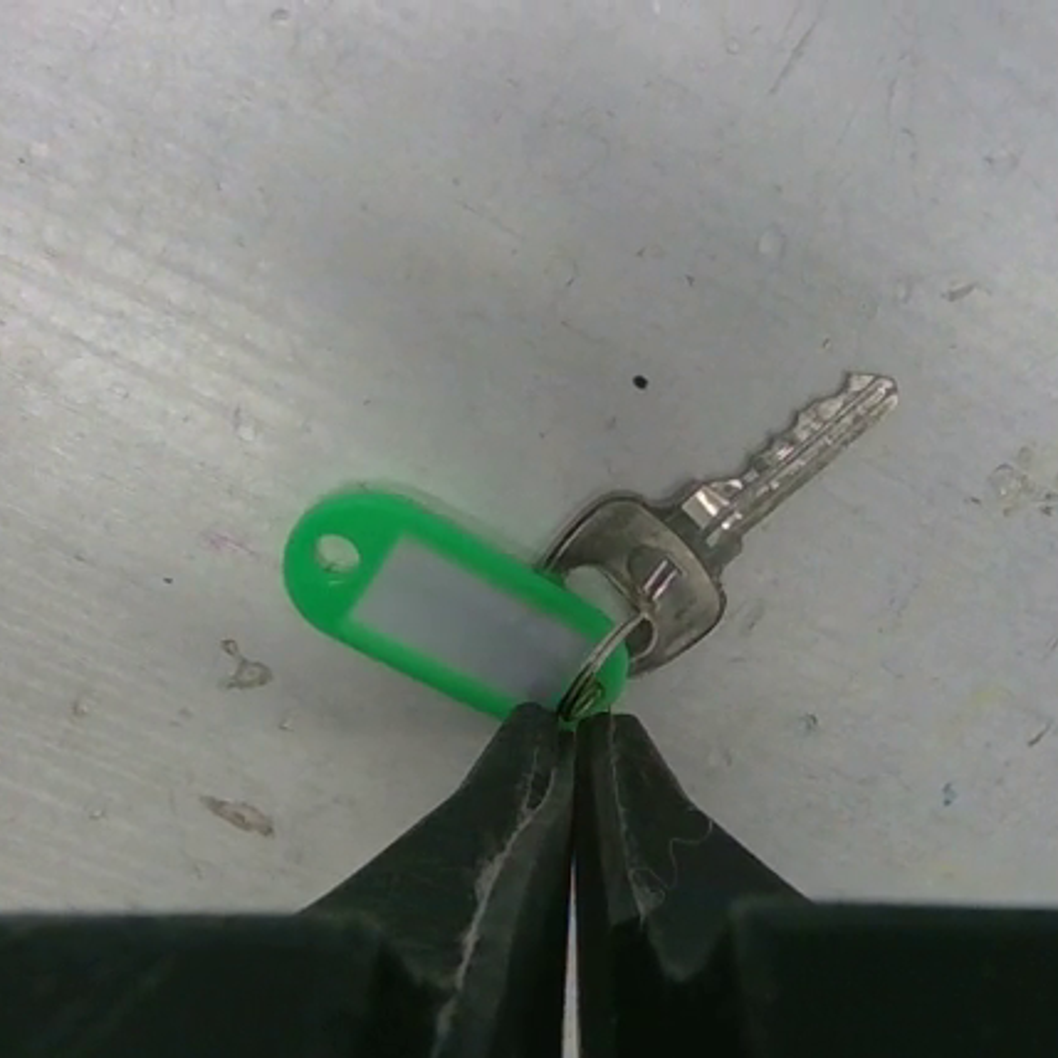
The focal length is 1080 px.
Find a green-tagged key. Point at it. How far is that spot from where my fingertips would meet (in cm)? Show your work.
Where the fingertips would meet: at (570, 723), depth: about 14.9 cm
Green-tagged key: at (436, 604), depth: about 14.4 cm
Ahead = object depth - fingertip depth = 14.4 - 14.9 = -0.5 cm
Right of the fingertips: about -1.8 cm
Down from the fingertips: about -1.6 cm
Straight-line distance = sqrt(ahead^2 + right^2 + down^2) = sqrt((-0.5)^2 + (-1.8)^2 + (-1.6)^2) = 2.5 cm
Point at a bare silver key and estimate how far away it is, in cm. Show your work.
Location: (663, 545)
Edge pixels: (620, 592), (880, 375)
Apparent span = sqrt((880 - 620)^2 + (592 - 375)^2) = 339 px
Actual span: about 4.4 cm
Depth = focal length * actual span / apparent span = 1080 * 4.4 / 339 = 14.0 cm
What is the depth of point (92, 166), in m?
0.116
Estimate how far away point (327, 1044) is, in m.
0.031
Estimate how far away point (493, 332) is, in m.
0.130
